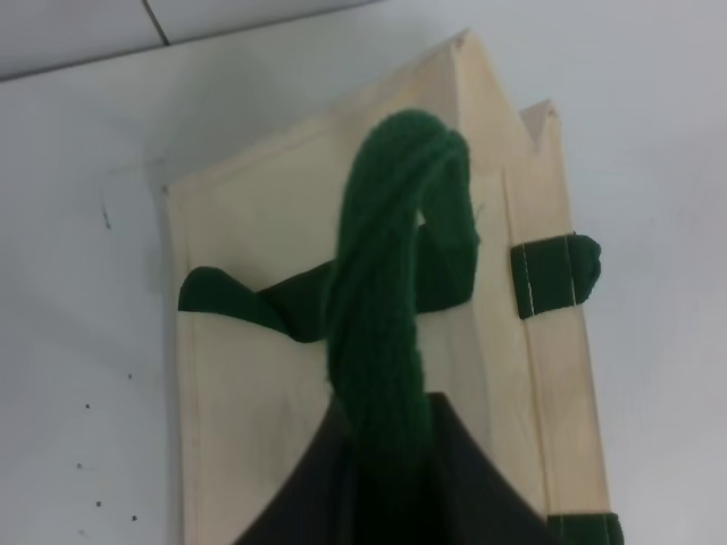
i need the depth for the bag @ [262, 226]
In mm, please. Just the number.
443
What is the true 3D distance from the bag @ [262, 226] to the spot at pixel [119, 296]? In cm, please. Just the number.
10.5
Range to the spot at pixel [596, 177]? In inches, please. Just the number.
18.1
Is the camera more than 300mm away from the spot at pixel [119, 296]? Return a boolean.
True
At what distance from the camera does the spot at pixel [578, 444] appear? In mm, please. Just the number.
418
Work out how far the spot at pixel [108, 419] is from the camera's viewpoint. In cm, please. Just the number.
44.1
